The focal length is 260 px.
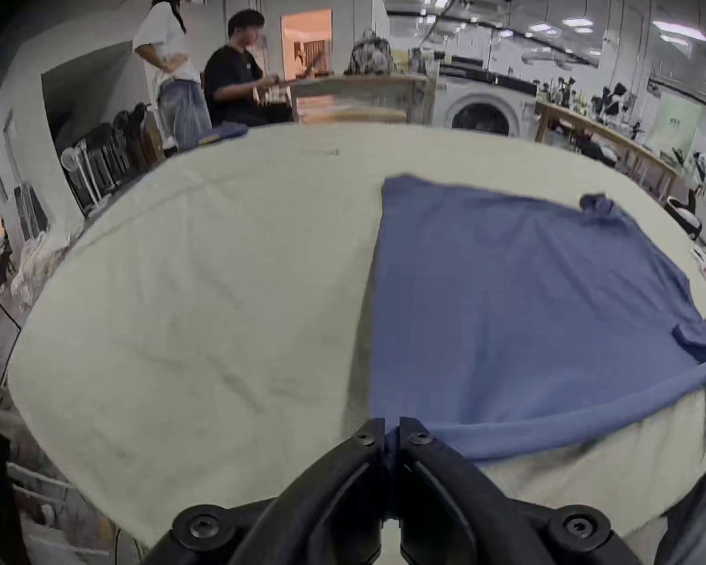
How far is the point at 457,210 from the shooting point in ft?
1.226

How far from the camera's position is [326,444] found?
177 mm

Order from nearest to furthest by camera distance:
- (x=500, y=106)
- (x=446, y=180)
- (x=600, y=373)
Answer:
(x=600, y=373) → (x=446, y=180) → (x=500, y=106)

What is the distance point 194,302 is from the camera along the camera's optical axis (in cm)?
27.7

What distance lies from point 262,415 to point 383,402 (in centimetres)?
10.2

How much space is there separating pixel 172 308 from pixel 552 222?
587 millimetres

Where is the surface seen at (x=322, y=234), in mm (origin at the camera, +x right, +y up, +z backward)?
(-42, 66, -352)

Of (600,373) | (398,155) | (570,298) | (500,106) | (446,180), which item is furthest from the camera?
(500,106)

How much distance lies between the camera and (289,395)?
20.5 cm

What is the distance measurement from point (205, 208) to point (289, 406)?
1.311ft

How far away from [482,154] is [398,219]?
0.463m

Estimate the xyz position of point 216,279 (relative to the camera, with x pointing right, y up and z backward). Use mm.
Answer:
(-170, 6, -301)

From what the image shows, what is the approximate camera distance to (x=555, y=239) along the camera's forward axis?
0.978 feet

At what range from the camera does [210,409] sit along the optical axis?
0.192 m

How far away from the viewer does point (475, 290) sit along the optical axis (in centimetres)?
23.5

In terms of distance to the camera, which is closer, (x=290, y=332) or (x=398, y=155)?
(x=290, y=332)

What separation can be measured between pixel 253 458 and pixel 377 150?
646 mm

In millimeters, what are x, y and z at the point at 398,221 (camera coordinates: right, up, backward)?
(63, 87, -357)

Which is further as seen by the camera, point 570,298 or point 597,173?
point 597,173

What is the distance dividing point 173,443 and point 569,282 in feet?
1.480

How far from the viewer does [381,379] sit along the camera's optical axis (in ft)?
0.665

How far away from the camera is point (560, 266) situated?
0.848ft
